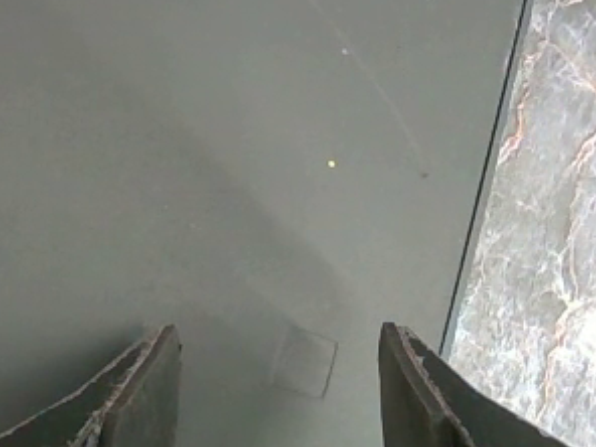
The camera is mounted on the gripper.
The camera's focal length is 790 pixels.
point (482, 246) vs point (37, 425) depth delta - 147 millimetres
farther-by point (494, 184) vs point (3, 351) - 103 millimetres
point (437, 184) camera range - 187 millimetres
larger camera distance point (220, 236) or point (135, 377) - Point (220, 236)
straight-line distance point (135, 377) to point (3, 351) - 41 millimetres
